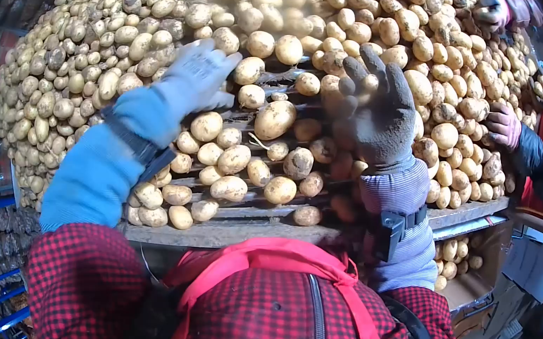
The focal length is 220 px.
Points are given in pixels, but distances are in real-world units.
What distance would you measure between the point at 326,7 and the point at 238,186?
37.5 centimetres

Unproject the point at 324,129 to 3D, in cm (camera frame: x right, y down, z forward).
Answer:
(8.7, -6.6, 34.5)

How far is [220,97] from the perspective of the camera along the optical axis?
1.080 ft

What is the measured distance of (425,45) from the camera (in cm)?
25.4

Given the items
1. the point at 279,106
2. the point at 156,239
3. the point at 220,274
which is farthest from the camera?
the point at 156,239

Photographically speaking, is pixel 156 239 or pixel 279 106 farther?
pixel 156 239

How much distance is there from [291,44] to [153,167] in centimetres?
29.8

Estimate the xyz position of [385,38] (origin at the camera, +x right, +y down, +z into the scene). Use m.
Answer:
(0.209, -0.236, 0.299)

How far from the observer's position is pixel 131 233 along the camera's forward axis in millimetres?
369

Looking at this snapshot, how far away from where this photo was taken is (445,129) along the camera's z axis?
286 millimetres

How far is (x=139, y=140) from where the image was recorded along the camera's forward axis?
0.223 meters

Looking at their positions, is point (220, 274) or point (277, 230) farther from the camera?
point (277, 230)

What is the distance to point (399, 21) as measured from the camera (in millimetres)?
266

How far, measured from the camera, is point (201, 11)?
306 mm

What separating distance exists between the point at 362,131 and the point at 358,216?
6.08 inches

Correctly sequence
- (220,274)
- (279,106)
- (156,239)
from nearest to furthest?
1. (220,274)
2. (279,106)
3. (156,239)

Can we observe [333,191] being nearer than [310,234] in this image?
No

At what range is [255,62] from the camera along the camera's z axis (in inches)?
12.93

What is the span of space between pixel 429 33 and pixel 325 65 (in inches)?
11.00

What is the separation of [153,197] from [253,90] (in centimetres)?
26.0

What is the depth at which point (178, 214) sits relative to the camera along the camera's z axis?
365 mm

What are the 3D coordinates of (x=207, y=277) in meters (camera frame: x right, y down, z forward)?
(-0.055, 0.096, 0.169)

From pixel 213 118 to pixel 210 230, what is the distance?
0.197 m
